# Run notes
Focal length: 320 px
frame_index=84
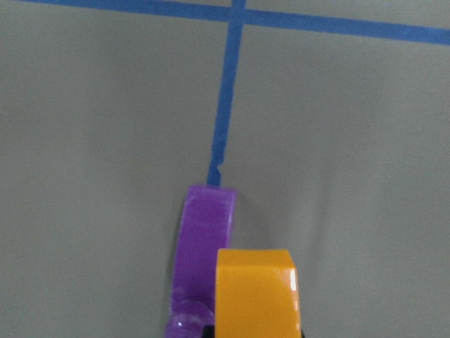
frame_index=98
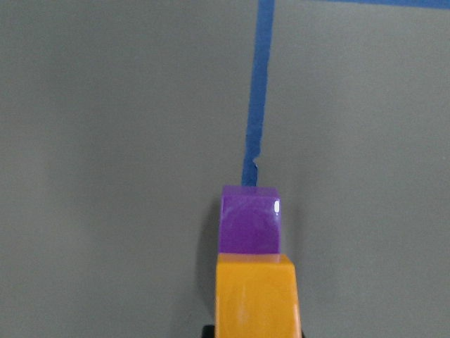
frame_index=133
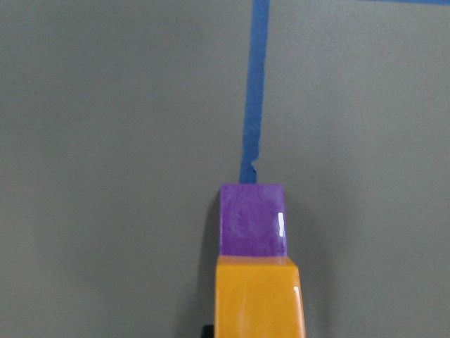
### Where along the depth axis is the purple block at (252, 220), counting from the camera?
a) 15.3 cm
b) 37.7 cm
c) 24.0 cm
a) 15.3 cm

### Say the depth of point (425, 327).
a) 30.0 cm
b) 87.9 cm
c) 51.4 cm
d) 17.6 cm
d) 17.6 cm

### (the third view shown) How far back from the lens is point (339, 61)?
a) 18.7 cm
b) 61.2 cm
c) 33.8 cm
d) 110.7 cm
a) 18.7 cm

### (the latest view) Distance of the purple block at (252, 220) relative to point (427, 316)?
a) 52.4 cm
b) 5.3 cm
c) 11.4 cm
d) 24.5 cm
c) 11.4 cm

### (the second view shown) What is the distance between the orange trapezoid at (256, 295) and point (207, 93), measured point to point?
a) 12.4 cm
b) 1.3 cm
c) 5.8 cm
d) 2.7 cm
a) 12.4 cm

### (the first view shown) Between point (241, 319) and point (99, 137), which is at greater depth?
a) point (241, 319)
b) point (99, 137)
b) point (99, 137)

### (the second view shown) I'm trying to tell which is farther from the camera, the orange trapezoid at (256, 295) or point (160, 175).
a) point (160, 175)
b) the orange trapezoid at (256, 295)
a) point (160, 175)

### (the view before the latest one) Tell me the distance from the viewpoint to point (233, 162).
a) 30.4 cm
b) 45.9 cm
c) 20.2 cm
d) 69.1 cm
c) 20.2 cm

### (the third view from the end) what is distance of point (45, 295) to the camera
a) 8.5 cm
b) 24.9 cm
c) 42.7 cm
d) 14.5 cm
b) 24.9 cm

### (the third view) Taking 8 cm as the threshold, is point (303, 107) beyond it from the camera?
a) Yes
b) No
a) Yes

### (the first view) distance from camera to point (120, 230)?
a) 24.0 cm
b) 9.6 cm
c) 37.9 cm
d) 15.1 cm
a) 24.0 cm

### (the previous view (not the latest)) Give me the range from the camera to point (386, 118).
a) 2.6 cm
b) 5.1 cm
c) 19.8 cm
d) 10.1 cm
c) 19.8 cm

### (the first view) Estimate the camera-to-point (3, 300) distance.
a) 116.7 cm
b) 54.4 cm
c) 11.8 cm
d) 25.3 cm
d) 25.3 cm

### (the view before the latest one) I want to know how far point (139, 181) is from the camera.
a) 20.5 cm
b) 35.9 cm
a) 20.5 cm

